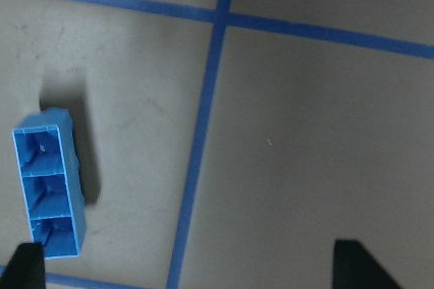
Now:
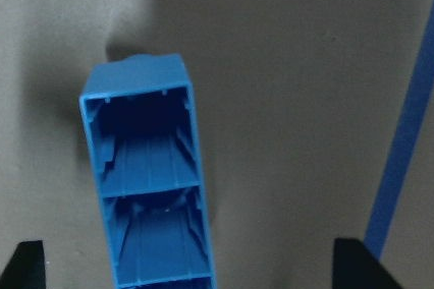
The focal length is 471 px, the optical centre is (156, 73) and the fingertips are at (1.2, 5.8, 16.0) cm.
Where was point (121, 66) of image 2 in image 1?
[40, 114]
